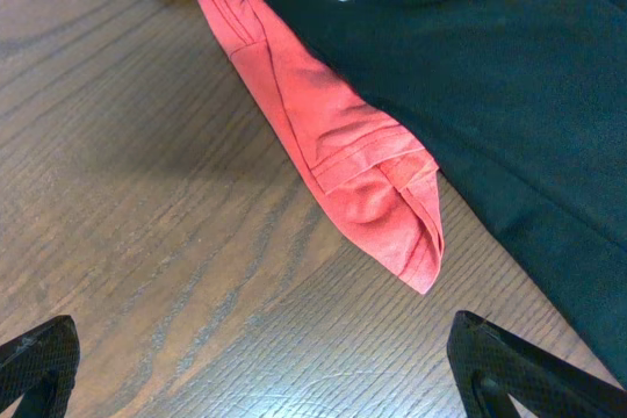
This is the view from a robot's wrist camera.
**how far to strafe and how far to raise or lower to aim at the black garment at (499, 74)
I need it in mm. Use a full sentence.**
The end effector points straight at the black garment after shifting 144 millimeters to the right and 50 millimeters up.

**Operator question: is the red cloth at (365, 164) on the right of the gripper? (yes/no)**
Yes.

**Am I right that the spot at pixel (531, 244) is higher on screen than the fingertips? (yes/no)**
Yes.

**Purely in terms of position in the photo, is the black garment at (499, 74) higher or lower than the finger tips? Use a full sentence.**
The black garment at (499, 74) is higher in the photo.

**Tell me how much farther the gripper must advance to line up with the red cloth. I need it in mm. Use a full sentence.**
The fingertips would draw level with the red cloth after a forward move of 132 millimeters.

